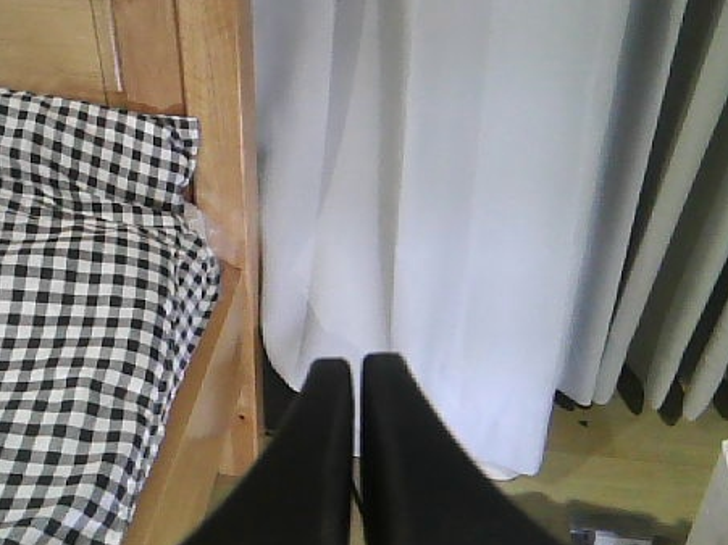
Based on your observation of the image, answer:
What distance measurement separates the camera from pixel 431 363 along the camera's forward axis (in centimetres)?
107.5

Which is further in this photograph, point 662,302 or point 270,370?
point 662,302

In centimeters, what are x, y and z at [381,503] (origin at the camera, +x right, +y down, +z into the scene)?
(0.2, 2.5, 8.9)

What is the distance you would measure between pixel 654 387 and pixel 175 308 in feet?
2.839

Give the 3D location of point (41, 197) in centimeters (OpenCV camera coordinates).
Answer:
(-32.6, -7.6, 80.4)

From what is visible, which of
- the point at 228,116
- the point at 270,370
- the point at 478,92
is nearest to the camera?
the point at 228,116

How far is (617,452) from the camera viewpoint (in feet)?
4.302

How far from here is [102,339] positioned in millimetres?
678

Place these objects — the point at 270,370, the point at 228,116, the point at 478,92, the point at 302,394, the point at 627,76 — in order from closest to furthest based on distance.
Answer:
the point at 302,394
the point at 228,116
the point at 478,92
the point at 627,76
the point at 270,370

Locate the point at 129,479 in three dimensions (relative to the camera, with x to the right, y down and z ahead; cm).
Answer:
(-17.6, 15.5, 61.7)

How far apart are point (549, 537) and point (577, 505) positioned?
1234 millimetres

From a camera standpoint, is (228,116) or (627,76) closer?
(228,116)

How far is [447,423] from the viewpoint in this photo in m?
1.143

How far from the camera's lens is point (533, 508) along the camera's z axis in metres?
1.225

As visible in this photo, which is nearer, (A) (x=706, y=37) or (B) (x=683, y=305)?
(A) (x=706, y=37)

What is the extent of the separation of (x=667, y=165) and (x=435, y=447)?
1.044m

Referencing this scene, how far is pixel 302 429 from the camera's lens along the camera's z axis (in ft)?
0.312

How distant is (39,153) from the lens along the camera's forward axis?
0.814 metres

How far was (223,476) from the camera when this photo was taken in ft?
4.003

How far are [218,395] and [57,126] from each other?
342mm

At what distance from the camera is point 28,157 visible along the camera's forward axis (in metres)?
0.812

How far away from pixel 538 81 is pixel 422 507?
34.16 inches

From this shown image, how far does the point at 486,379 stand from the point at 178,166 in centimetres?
51.2
